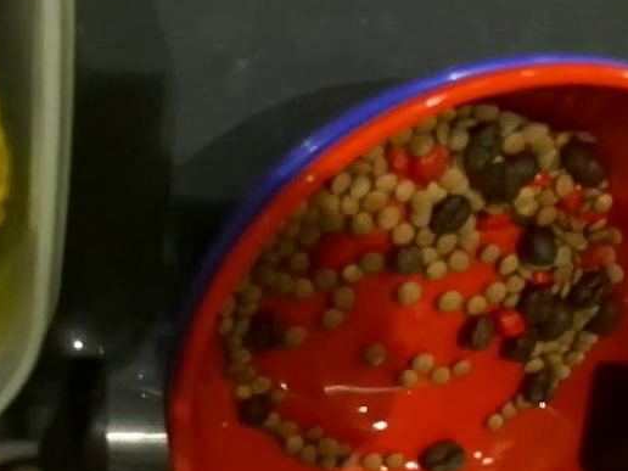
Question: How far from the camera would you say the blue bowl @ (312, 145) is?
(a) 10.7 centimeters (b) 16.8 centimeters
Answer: b

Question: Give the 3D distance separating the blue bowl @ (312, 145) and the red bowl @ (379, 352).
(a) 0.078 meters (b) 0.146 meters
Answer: a

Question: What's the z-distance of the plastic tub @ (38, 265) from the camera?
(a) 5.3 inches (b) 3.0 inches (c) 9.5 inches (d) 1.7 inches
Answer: a

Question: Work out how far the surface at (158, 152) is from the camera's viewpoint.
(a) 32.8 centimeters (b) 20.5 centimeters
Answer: b

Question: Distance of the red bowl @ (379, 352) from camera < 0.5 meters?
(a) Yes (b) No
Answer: a

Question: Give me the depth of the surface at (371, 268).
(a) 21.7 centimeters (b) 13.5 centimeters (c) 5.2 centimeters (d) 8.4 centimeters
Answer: a

